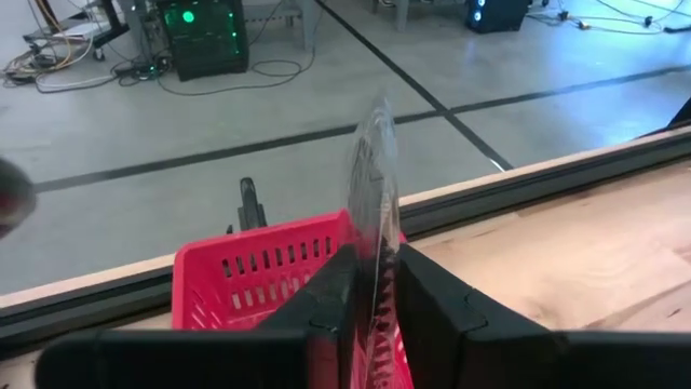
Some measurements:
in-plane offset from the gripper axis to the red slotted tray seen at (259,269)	left by 58 mm; down by 46 mm
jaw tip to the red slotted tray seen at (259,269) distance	100 mm
